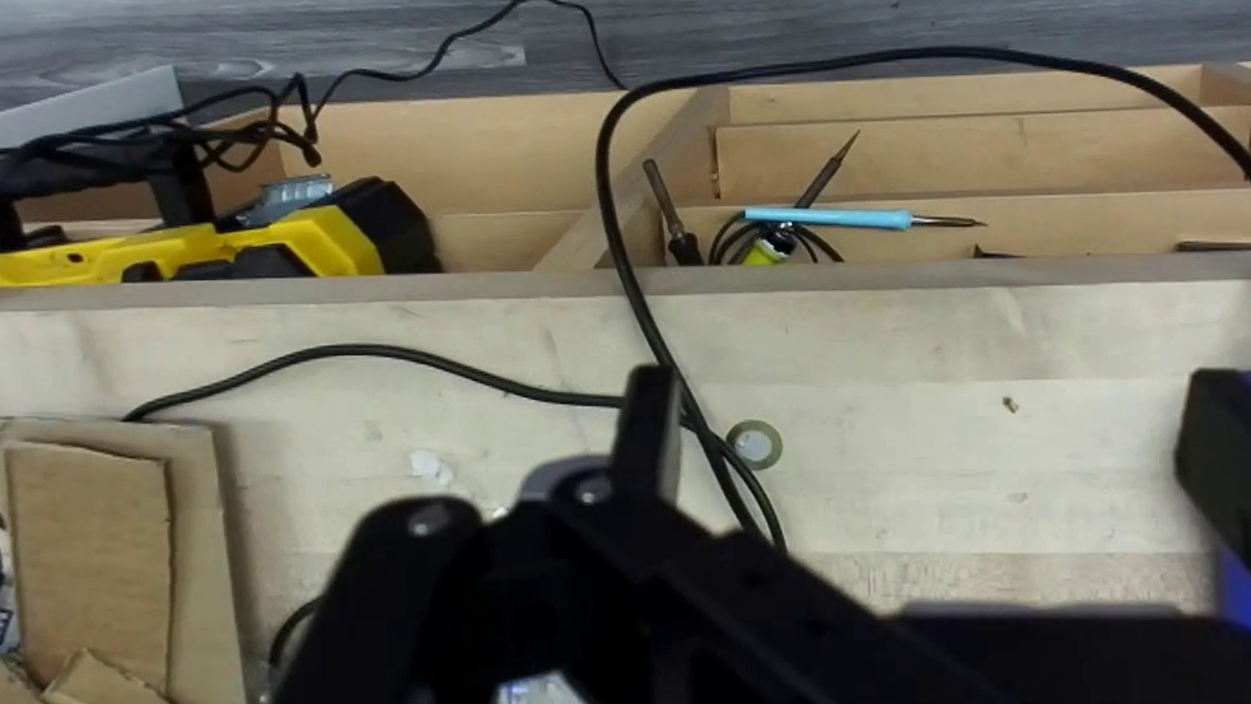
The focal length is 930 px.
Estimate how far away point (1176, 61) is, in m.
1.250
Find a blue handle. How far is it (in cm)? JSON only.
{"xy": [891, 219], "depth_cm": 69.7}
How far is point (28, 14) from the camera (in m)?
1.360
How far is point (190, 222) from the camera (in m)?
0.661
